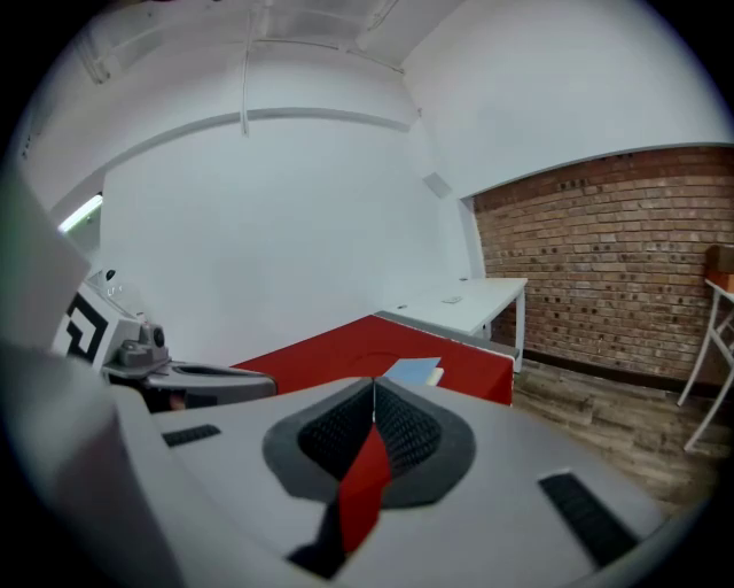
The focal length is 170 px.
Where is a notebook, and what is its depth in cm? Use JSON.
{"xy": [413, 371], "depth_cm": 43.6}
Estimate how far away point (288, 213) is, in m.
0.829
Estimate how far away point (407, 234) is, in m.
1.185
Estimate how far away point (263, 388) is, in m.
0.121
